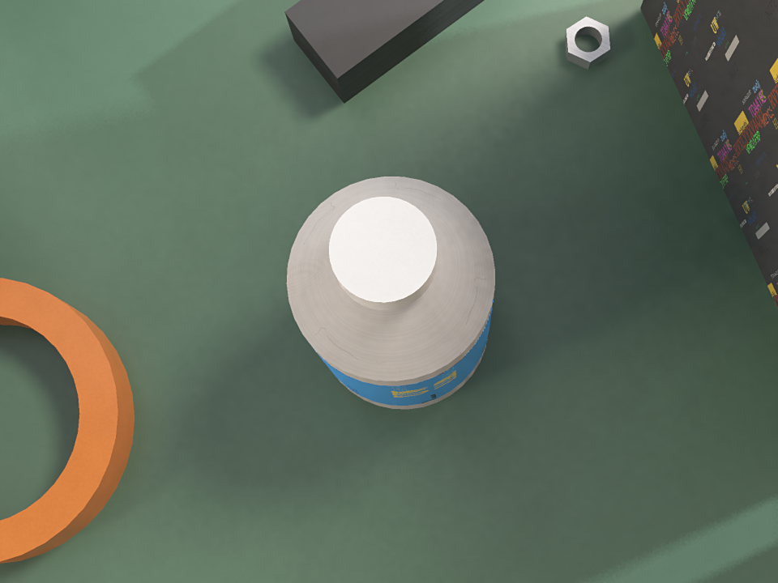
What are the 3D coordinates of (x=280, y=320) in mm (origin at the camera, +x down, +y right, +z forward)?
(11, -41, 491)

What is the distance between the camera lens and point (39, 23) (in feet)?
1.701

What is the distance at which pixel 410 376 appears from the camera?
39.1 centimetres

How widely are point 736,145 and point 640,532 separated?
0.143m

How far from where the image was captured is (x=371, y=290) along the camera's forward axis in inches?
14.03

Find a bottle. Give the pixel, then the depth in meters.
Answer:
[394, 290], 0.356 meters

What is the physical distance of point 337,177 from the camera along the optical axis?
0.500 m

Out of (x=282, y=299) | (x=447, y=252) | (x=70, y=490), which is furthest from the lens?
(x=282, y=299)

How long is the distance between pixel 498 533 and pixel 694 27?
19.3 centimetres

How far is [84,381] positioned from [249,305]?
6.8cm

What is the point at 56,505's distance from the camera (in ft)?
1.505

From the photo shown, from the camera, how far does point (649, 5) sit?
49.2 centimetres

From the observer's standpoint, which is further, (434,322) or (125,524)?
(125,524)

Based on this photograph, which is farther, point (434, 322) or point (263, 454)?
point (263, 454)

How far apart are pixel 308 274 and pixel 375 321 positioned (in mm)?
28

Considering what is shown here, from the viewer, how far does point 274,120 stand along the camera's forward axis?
1.659 ft

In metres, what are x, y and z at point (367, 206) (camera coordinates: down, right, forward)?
(-0.024, -0.006, 0.361)

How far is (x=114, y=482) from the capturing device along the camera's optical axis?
478 millimetres
